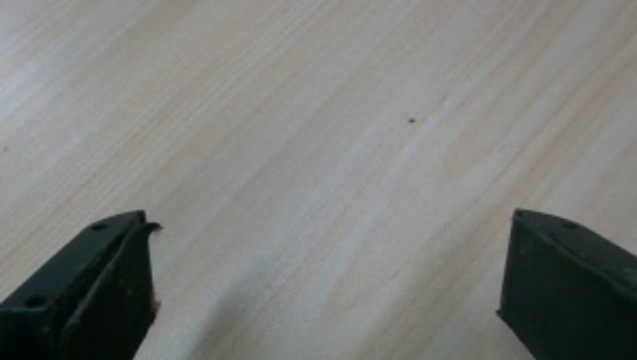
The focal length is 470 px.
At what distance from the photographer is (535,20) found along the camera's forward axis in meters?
0.157

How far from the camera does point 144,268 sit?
0.295ft

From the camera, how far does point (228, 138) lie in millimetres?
146

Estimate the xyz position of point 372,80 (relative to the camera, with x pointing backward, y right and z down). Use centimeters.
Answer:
(-15.2, 1.7, -3.2)

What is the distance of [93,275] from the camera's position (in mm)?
72

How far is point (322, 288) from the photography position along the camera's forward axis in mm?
123

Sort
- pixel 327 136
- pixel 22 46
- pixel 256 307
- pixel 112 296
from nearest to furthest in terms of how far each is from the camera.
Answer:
pixel 112 296
pixel 256 307
pixel 327 136
pixel 22 46

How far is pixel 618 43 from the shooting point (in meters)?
0.150

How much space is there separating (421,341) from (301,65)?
94 mm

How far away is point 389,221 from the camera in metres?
0.130

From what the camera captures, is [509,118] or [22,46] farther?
[22,46]

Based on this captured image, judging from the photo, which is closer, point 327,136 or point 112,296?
point 112,296

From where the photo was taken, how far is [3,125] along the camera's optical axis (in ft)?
0.514

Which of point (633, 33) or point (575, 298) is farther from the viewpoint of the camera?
point (633, 33)

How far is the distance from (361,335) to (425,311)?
1.7 centimetres

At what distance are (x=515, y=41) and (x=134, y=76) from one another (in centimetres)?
12.8

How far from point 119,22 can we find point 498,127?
139 mm

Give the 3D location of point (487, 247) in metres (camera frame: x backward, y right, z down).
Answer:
(-0.125, 0.044, 0.018)

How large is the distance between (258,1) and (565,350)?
5.78 inches

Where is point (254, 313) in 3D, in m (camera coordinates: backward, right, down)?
(-0.121, -0.017, 0.036)

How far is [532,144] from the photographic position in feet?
0.450

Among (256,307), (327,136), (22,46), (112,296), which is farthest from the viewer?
(22,46)
